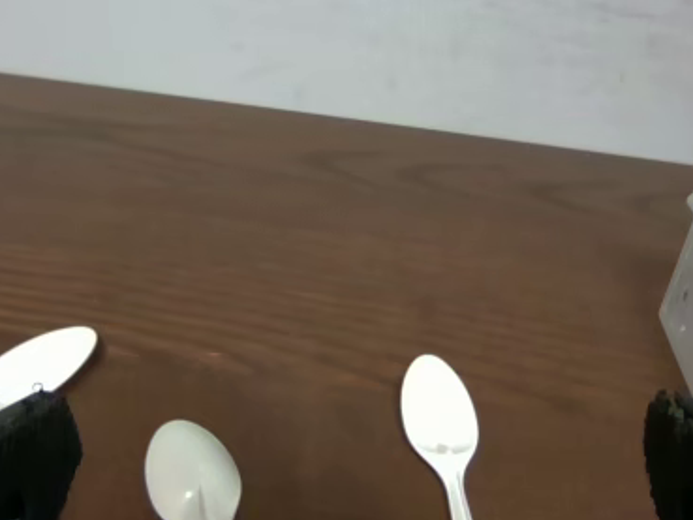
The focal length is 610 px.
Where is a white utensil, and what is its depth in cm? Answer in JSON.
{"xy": [192, 479], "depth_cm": 25.8}
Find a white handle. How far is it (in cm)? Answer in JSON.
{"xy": [455, 481], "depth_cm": 27.6}
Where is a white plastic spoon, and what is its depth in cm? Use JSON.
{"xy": [46, 359], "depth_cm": 29.5}
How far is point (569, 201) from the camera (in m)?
0.523
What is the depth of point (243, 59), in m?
0.584
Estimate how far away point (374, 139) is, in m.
0.577
